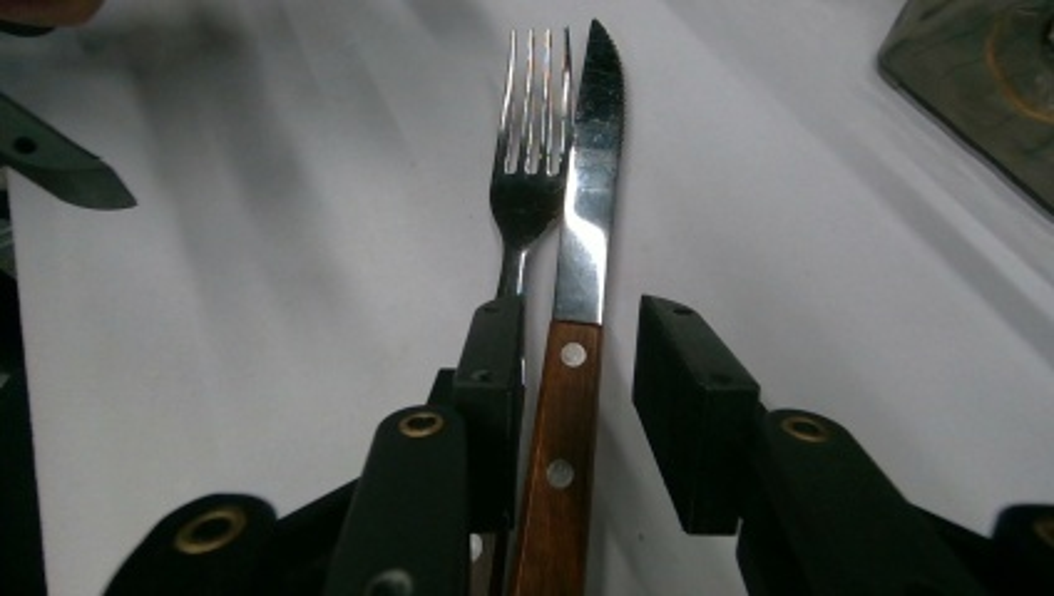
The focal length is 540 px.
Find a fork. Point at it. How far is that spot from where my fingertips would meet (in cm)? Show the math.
Where the fingertips would meet: at (569, 329), depth ≈ 11.2 cm
Fork: at (528, 175), depth ≈ 16.4 cm
Forward = object depth - fingertip depth = 16.4 - 11.2 = 5.2 cm
Right of the fingertips ≈ -0.8 cm
Down from the fingertips ≈ -4.4 cm
Distance = √(forward² + right² + down²) = √(5.2² + (-0.8)² + (-4.4)²) = 6.9 cm
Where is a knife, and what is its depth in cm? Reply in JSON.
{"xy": [41, 155], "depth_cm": 9.5}
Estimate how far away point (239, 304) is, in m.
0.16
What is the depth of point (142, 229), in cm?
17.6
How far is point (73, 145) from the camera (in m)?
0.10
